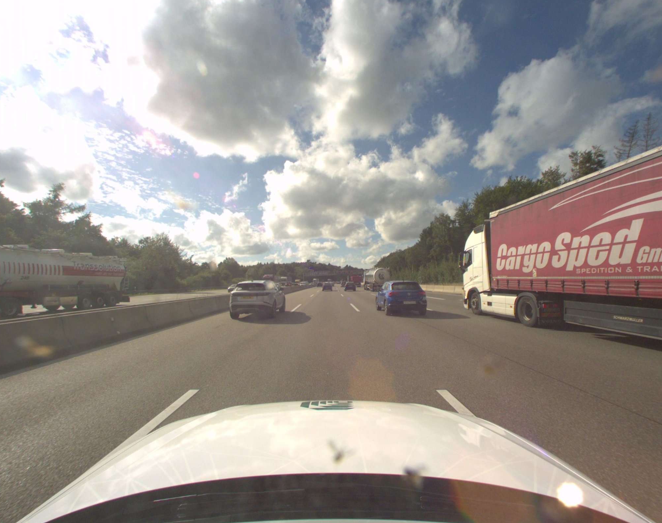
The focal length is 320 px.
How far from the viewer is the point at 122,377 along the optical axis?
5070 mm

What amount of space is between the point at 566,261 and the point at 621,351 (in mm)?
2785

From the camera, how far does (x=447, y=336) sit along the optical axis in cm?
854

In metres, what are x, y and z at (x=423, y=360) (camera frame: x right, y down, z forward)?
(1.75, 1.86, 5.99)

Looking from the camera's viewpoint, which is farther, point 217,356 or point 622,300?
point 622,300

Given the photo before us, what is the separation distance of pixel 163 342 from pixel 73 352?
6.20ft

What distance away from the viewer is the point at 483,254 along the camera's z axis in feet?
43.5

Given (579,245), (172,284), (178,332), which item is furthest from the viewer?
(172,284)

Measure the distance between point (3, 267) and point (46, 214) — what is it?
48.7m

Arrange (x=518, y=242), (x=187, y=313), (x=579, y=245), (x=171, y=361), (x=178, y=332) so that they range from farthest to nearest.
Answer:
(x=187, y=313) > (x=518, y=242) > (x=178, y=332) > (x=579, y=245) > (x=171, y=361)

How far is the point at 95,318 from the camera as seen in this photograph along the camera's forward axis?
8448 mm

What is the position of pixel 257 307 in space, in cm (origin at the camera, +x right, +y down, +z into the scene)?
(-274, 168, 1154)

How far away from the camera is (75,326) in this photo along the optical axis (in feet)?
25.4

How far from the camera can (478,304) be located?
13.7 meters

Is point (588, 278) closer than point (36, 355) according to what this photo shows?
No

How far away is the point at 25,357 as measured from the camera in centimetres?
614

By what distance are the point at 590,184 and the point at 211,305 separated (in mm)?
16206

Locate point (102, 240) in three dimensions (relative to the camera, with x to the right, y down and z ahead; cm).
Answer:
(-4640, -403, 6344)

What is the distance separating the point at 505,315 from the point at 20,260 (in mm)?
23462

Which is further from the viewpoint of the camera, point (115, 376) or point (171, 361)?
point (171, 361)

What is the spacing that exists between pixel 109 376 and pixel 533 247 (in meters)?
11.4

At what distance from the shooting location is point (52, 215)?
52.4 metres

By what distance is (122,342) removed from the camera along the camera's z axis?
27.4ft
